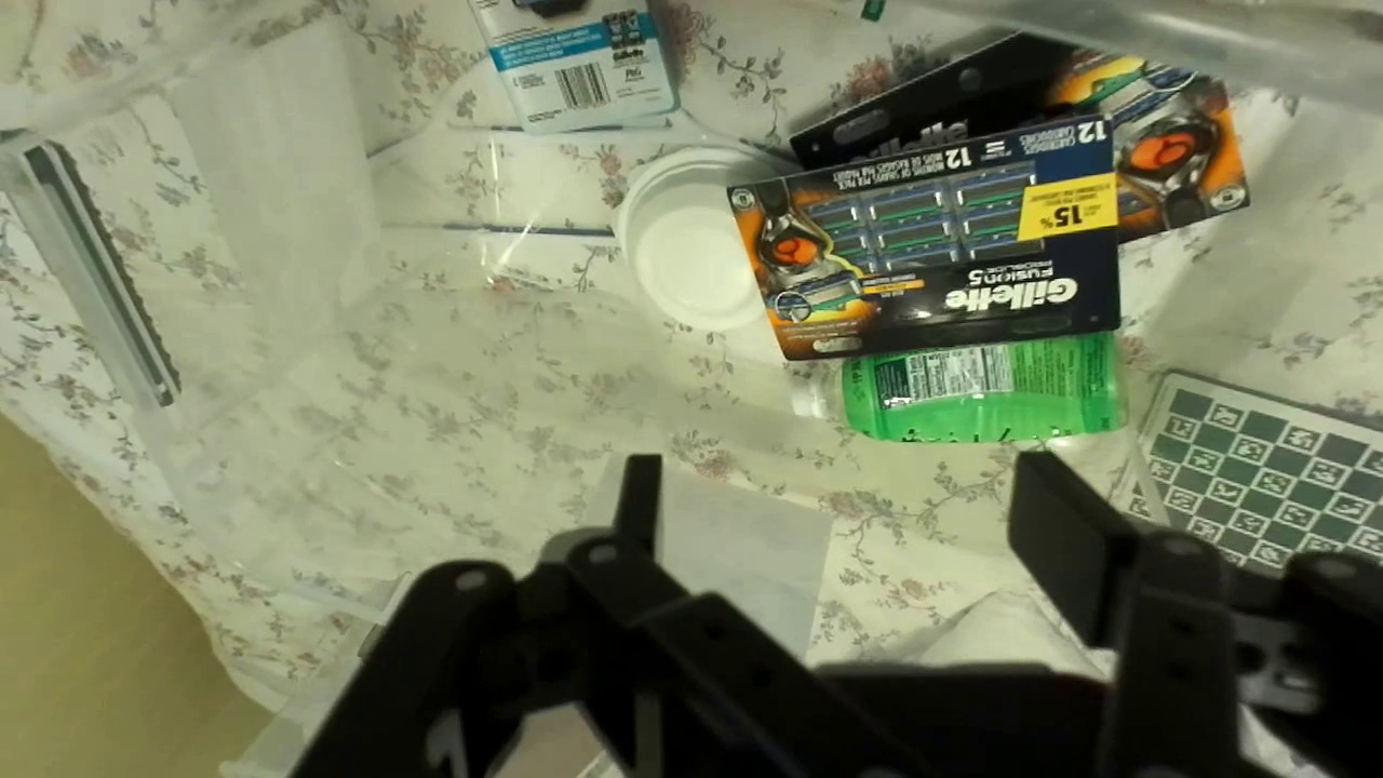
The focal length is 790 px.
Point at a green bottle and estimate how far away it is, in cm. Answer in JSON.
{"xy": [983, 390], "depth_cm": 47.9}
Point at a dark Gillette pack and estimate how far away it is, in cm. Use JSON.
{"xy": [929, 260], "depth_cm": 44.4}
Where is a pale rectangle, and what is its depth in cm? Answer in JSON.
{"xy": [747, 562], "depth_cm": 53.0}
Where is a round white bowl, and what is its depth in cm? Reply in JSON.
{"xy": [693, 249], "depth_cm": 50.2}
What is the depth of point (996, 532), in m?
0.626
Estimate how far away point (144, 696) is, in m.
1.281
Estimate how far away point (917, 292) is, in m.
0.458
